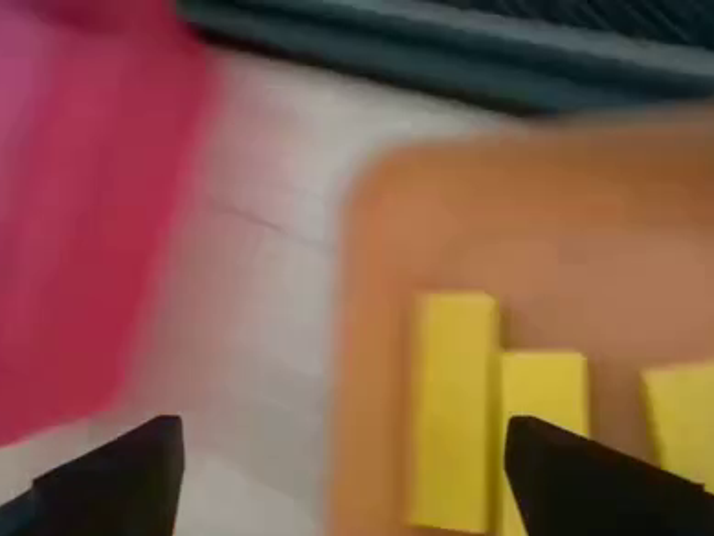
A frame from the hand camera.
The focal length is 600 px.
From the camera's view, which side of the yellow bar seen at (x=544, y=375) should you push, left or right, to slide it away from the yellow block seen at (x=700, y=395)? Right.
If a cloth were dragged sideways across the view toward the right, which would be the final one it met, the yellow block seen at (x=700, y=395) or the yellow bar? The yellow block.
